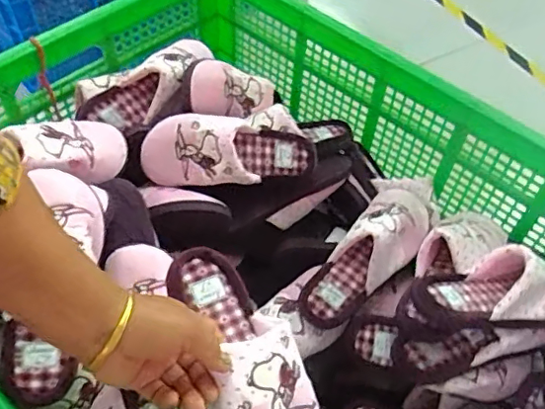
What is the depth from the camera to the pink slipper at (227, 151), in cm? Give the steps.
Opposite edges: (140, 151), (315, 151)
Real size across the line of sight ≈ 24.6 cm
Size in the image = 315 - 140 = 175 px
Focal length ≈ 550 px
Distance = focal length * real size / size in the image = 550 * 24.6 / 175 = 77.3 cm
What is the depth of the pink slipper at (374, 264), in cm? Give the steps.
Opposite edges: (425, 182), (314, 327)
Real size across the line of sight ≈ 25.7 cm
Size in the image = sqrt((425 - 314)^2 + (327 - 182)^2) = 183 px
Distance = focal length * real size / size in the image = 550 * 25.7 / 183 = 77.2 cm
